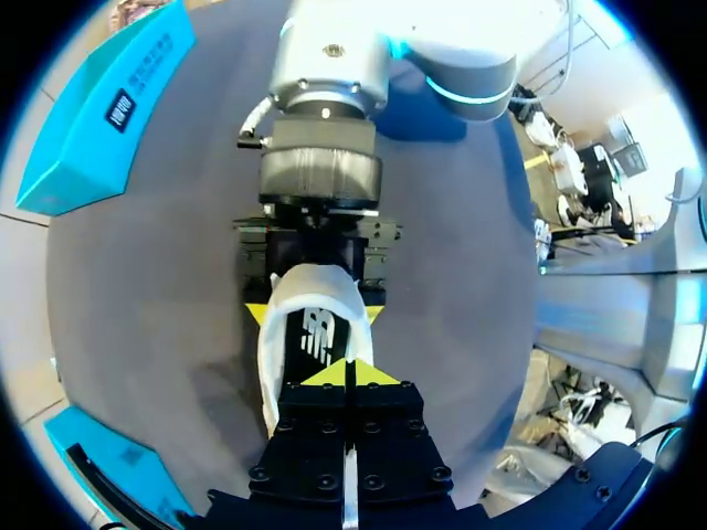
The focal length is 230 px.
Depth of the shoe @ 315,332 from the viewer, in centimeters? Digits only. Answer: 20.3
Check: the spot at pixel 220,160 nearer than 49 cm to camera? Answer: yep
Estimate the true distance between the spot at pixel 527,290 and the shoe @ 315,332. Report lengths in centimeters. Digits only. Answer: 32.8
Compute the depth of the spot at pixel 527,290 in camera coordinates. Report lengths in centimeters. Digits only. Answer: 29.6
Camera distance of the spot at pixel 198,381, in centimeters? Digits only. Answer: 21.3
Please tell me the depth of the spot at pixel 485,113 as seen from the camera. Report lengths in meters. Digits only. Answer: 0.178
